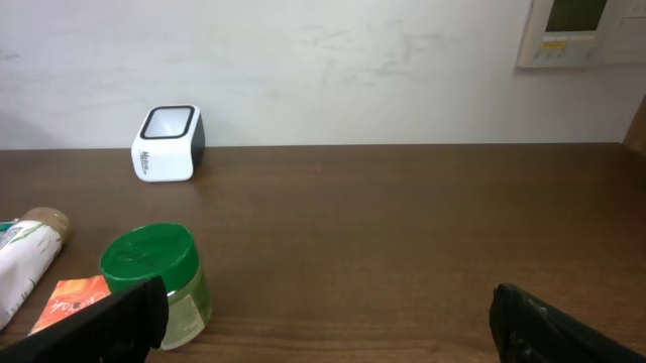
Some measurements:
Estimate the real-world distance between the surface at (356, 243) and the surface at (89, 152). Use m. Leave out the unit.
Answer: 0.557
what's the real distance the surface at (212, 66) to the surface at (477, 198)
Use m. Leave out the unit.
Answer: 0.477
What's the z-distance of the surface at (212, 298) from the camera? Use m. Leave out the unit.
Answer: 0.311
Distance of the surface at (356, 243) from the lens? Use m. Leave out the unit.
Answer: 0.378
